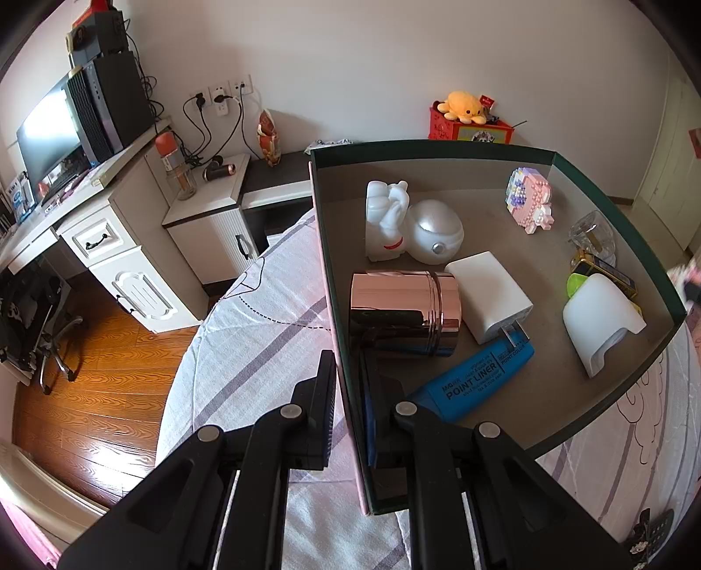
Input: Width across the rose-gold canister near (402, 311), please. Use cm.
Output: 5.2 centimeters.
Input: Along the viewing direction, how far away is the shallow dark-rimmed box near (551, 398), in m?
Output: 0.118 meters.
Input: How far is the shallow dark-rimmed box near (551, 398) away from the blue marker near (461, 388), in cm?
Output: 7.0 centimeters.
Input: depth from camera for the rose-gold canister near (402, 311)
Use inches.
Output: 4.7 inches.
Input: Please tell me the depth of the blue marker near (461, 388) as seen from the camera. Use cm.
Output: 12.0 centimeters.
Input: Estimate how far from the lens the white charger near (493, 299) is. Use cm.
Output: 13.8 centimeters.
